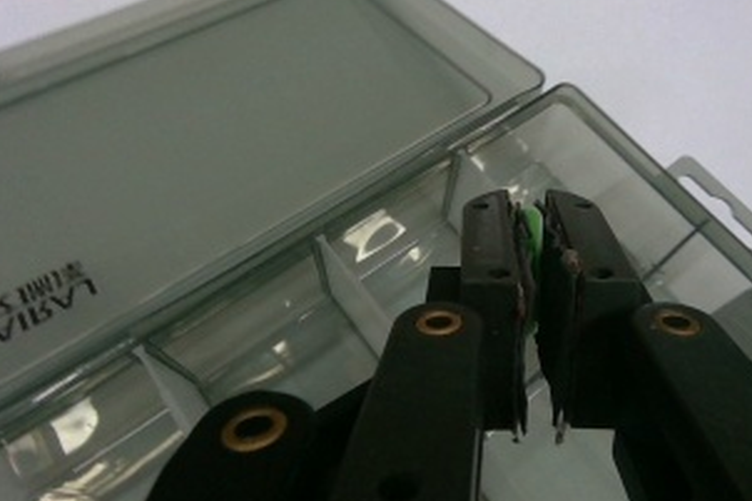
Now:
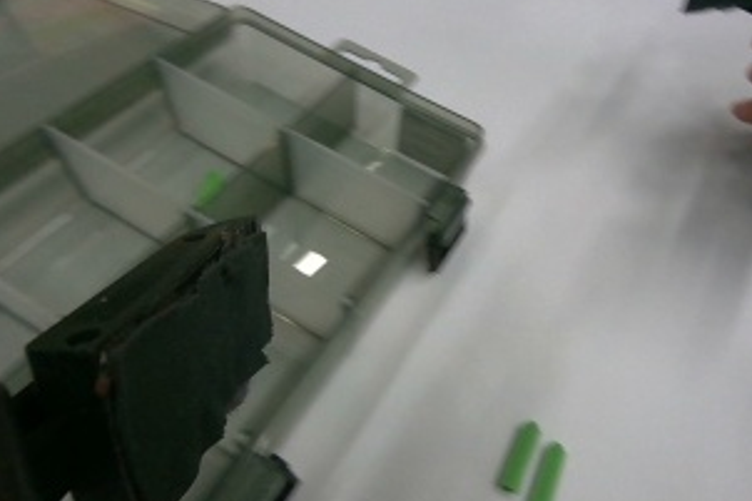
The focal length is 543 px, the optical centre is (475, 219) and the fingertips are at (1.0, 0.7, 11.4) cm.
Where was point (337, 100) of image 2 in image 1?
[674, 262]
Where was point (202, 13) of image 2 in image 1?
[509, 69]
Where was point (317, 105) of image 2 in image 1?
[654, 268]
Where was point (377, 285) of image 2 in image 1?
out of view
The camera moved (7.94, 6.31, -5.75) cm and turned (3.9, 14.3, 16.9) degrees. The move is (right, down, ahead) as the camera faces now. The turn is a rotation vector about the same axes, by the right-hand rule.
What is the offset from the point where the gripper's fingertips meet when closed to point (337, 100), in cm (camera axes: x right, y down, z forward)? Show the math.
In image 1: (674, 262)
Lens distortion: small
With the camera's turn undone = (674, 262) rotated by (-3.9, -14.3, -16.9) degrees = (542, 258)
Shift in x = 542 - 337 = 205 px
Pixels from centre = 542 - 475 = 67 px
Depth = (focal length * move right - pixels from centre * move ahead) / shift = (543 * 7.94 - 67 * (-5.75)) / 205 = (4311.42 - (-385.25)) / 205 = 4696.67 / 205 = 22.9 cm
Right of the camera = (x - centre x) * depth / focal length = (337 - 475) * 22.9 / 543 = -5.8 cm
Down from the camera = (y - centre y) * depth / focal length = (100 - 219) * 22.9 / 543 = -5.0 cm
From the fingertips = (right, down, depth) - fingertips = (-5.8, -5.0, 22.9) - (1.0, 0.7, 11.4) = (-6.8, -5.7, 11.5) cm
Between the fingers? no
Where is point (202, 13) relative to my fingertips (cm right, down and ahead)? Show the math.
In image 1: (509, 69)
Lens distortion: small
With the camera's turn undone = (509, 69) rotated by (-3.9, -14.3, -16.9) degrees = (334, 121)
Shift in x = 334 - 202 = 132 px
Pixels from centre = 334 - 475 = -141 px
Depth = (focal length * move right - pixels from centre * move ahead) / shift = (543 * 7.94 - (-141) * (-5.75)) / 132 = (4311.42 - 810.75) / 132 = 3500.67 / 132 = 26.5 cm
Right of the camera ~ -13.5 cm
Down from the camera ~ -10.2 cm
From the fingertips = (right, down, depth) - fingertips = (-13.5, -10.2, 26.5) - (1.0, 0.7, 11.4) = (-14.5, -10.9, 15.1) cm
Between the fingers? no
